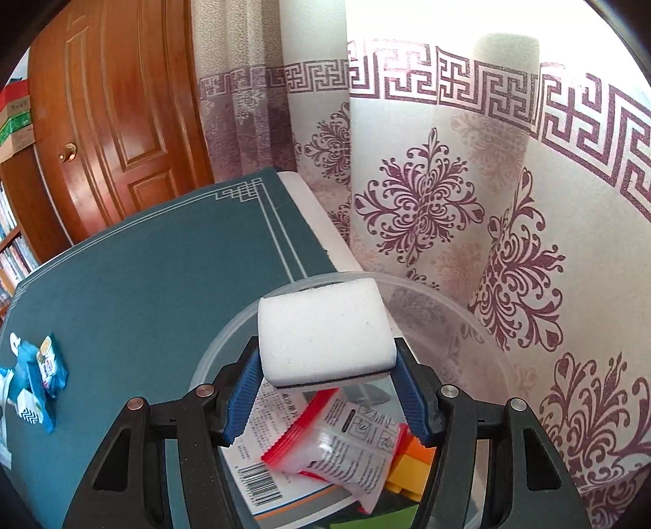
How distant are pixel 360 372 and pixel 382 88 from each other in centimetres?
17.7

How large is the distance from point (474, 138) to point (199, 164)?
903 mm

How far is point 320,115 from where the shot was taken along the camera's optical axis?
310 millimetres

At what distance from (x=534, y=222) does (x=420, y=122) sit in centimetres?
10.7

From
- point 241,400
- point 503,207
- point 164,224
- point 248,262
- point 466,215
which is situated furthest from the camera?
point 164,224

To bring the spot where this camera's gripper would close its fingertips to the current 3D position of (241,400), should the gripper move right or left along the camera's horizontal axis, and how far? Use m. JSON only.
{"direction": "left", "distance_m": 0.032}

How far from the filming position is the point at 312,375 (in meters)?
0.10

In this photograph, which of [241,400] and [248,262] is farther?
[248,262]

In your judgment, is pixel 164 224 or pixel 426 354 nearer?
pixel 426 354

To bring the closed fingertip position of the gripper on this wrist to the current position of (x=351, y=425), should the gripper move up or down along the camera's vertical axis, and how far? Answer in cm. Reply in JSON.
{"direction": "down", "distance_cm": 4.3}

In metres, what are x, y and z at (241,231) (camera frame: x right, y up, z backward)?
(-0.111, 0.058, -0.309)

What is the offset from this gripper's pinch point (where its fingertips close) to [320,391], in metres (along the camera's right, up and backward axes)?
(-0.005, -0.034, -0.012)

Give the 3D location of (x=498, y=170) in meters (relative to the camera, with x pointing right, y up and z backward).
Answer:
(0.146, 0.090, -0.162)

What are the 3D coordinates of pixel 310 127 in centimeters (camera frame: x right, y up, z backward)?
(-2.5, 22.1, -32.7)

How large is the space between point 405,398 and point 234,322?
13.4 centimetres

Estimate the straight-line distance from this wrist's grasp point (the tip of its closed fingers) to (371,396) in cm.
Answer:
7.1

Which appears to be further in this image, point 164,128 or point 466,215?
point 164,128

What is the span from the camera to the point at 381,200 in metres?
0.20

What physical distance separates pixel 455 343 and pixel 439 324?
2.1 cm

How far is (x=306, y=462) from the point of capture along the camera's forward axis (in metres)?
0.10

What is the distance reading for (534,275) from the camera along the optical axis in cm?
11.1

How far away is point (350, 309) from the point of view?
113 mm

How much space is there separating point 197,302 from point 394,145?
0.764 ft

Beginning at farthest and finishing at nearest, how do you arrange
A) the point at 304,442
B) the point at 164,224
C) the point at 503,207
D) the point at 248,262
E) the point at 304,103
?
the point at 164,224 → the point at 304,103 → the point at 248,262 → the point at 503,207 → the point at 304,442

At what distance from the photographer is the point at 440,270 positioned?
274mm

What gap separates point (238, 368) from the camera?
3.51 inches

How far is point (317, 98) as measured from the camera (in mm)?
291
